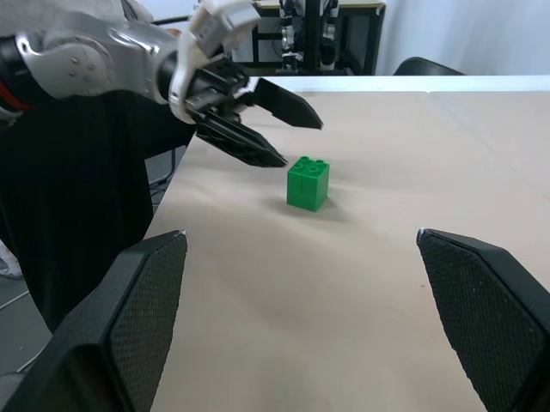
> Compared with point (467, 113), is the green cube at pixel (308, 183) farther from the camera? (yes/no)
No
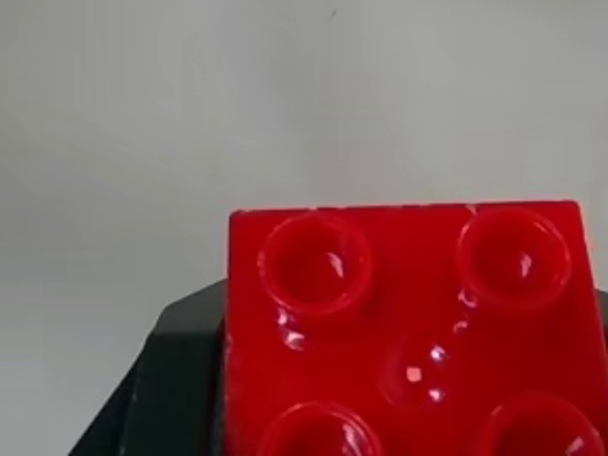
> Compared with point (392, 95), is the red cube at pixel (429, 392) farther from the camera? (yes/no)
No
